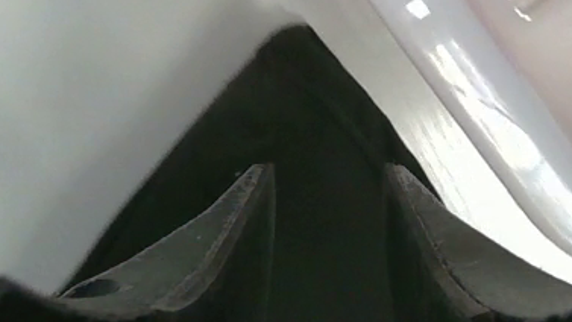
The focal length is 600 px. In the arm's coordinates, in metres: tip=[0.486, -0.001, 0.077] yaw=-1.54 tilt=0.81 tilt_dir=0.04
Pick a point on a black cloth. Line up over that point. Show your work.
Black cloth: at (292, 113)
Spot straight below the gripper: (330, 152)
Gap right in the picture ≈ -0.013 m
Gap up in the picture ≈ 0.012 m
Picture right, in the arm's axes = (cos(yaw), sin(yaw)) = (cos(-1.54), sin(-1.54)) = (0.031, -1.000)
Picture up, in the arm's axes = (-sin(yaw), cos(yaw)) = (1.000, 0.031)
Move = gap right × picture right + gap up × picture up = -0.013 × (0.031, -1.000) + 0.012 × (1.000, 0.031) = (0.012, 0.013) m
Target = tip + move = (0.486, -0.001) + (0.012, 0.013) = (0.498, 0.012) m
Distance to move = √(0.012² + 0.013²) = 0.018 m
Lined up already (within 0.02 m)? 0.018 < 0.02, so yes
